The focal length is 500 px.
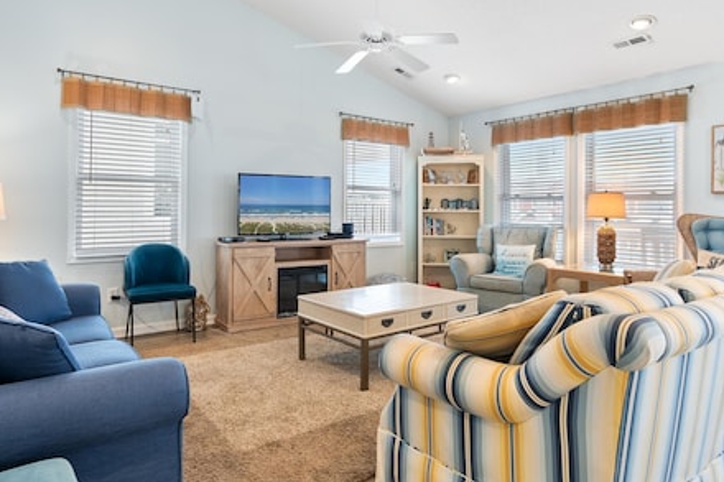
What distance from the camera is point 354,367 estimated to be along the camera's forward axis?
3.59m

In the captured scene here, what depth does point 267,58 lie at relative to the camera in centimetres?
506

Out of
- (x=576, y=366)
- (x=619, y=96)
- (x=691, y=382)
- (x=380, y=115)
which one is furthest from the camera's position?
(x=380, y=115)

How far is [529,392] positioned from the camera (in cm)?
151

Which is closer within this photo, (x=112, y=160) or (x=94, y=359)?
(x=94, y=359)

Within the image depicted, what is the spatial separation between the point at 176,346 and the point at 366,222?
2.74m

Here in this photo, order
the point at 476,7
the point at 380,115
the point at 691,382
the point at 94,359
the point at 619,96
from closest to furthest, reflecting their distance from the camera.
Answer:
1. the point at 691,382
2. the point at 94,359
3. the point at 476,7
4. the point at 619,96
5. the point at 380,115

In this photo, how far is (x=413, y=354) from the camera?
1888 millimetres

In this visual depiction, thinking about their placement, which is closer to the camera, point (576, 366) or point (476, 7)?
point (576, 366)

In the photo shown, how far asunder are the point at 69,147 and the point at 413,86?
3831 millimetres

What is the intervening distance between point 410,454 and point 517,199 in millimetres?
4495

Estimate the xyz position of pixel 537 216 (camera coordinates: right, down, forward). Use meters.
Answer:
(2.00, -0.30, 5.78)

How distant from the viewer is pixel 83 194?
4.15 metres

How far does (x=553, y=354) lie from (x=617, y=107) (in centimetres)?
435

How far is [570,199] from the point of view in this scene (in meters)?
5.46

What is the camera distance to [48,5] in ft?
12.6

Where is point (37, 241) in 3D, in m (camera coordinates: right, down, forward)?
(-2.65, -0.01, 3.95)

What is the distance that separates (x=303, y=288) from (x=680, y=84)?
405cm

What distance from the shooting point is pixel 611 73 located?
4.82m

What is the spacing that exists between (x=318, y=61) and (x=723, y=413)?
4784mm

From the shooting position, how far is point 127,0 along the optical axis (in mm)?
4198

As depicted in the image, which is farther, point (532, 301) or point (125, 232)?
point (125, 232)

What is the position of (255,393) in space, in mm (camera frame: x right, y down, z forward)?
(-654, 925, 3087)
